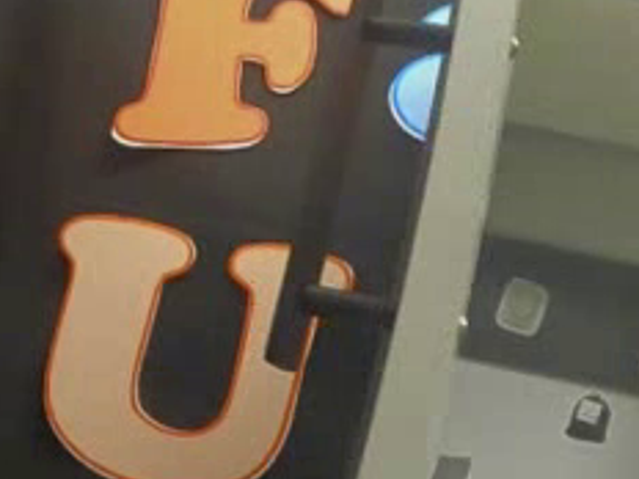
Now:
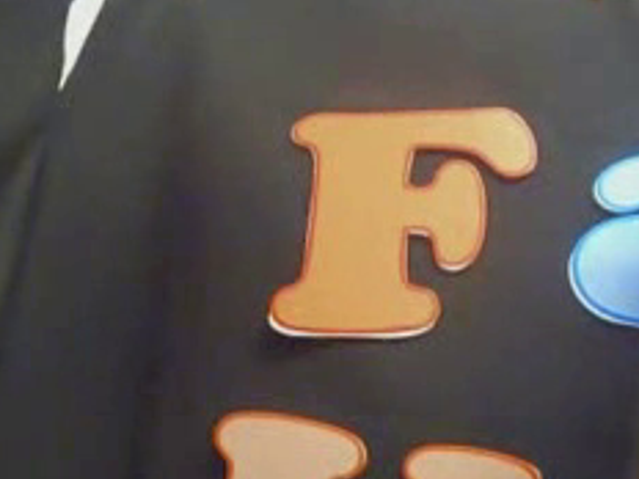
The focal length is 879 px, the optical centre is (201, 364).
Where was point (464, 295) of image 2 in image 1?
[290, 114]
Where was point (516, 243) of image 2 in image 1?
[341, 70]
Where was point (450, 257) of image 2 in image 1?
[280, 81]
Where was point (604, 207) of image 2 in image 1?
[427, 42]
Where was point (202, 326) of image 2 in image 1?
[51, 138]
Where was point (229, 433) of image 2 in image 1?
[73, 234]
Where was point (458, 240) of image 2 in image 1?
[289, 67]
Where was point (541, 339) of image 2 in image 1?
[360, 153]
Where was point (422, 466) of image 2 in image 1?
[247, 262]
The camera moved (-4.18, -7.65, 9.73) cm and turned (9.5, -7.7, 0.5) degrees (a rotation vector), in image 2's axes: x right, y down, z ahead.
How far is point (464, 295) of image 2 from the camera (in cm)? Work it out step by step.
In image 1: (290, 114)
Lens distortion: too large to triangulate
Depth by eye ≈ 85.4 cm
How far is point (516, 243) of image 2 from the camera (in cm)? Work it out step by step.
In image 1: (341, 70)
Lens distortion: too large to triangulate
Depth by eye ≈ 85.0 cm
